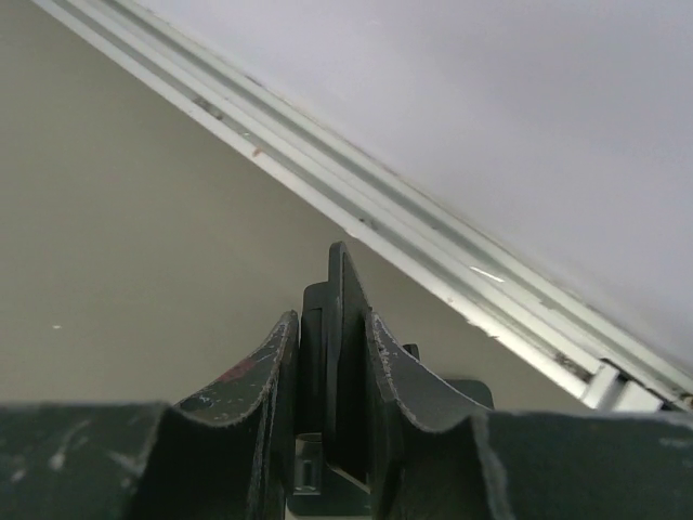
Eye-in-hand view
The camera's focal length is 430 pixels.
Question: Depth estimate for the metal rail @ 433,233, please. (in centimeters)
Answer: Estimated at 30.2 centimeters.

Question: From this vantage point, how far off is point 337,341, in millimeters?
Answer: I'd say 122 millimeters.

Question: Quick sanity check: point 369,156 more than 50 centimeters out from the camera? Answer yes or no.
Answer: no

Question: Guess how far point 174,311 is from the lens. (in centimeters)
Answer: Around 27.8 centimeters.

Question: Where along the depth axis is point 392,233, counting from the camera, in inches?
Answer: Its depth is about 11.4 inches.

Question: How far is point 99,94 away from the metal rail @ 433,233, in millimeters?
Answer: They're about 283 millimeters apart.

